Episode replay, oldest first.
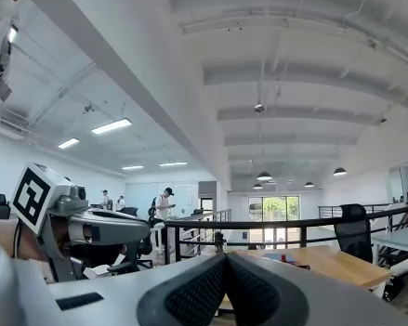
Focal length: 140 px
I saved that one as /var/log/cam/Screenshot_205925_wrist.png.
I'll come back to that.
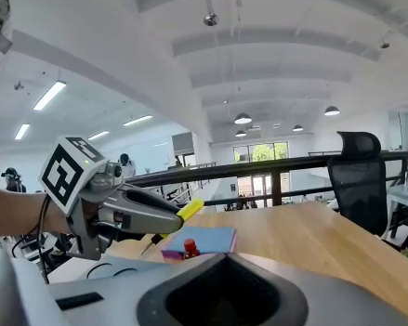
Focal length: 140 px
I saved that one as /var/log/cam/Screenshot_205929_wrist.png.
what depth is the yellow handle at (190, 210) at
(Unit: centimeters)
It's roughly 19 cm from the lens.

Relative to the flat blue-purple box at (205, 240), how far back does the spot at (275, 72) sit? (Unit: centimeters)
Something like 337 cm.

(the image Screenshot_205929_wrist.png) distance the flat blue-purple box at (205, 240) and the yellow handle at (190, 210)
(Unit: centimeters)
About 31 cm.

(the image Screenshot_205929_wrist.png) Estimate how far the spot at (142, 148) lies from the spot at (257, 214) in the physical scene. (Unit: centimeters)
It comes to 610 cm.

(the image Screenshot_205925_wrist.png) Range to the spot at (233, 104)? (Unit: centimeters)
371 cm.

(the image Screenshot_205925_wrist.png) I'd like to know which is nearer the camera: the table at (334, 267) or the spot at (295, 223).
the table at (334, 267)

